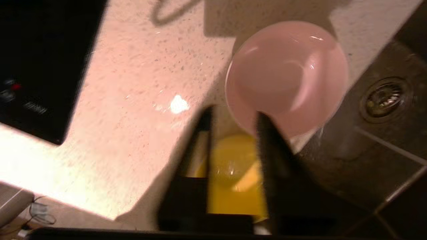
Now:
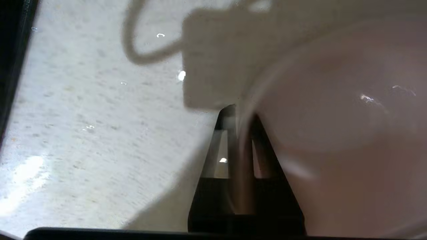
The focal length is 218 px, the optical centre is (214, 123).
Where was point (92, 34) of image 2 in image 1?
[118, 44]
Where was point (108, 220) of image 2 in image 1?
[134, 176]
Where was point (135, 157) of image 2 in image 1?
[147, 117]
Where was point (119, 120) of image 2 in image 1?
[136, 92]
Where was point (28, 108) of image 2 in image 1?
[82, 95]
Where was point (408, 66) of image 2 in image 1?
[276, 29]
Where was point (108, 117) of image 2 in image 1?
[129, 91]
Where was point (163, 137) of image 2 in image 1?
[162, 98]
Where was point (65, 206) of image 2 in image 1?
[103, 170]
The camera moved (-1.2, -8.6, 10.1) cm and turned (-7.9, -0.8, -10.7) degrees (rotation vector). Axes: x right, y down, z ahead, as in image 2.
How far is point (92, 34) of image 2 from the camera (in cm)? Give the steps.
In image 1: (118, 44)
Lens distortion: small
Corrected for the turn = (118, 44) rotated by (7.9, 0.8, 10.7) degrees = (135, -9)
Parallax in x = 135 - 92 = 43 px
Pixels from centre = 135 - 214 = -79 px
Depth = (focal length * move right - pixels from centre * move ahead) / parallax = (218 * (-1.2) - (-79) * 10.1) / 43 = (-261.6 - (-797.9)) / 43 = 536.3 / 43 = 12.5 cm
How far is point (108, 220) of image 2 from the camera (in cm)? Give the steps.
In image 1: (134, 176)
Lens distortion: small
Corrected for the turn = (134, 176) rotated by (7.9, 0.8, 10.7) degrees = (133, 130)
Parallax in y = 130 - 220 = -90 px
Pixels from centre = 130 - 123 = 7 px
Depth = (focal length * move down - pixels from centre * move ahead) / parallax = (218 * (-8.6) - 7 * 10.1) / (-90) = (-1874.8 - 70.7) / (-90) = -1945.5 / (-90) = 21.6 cm
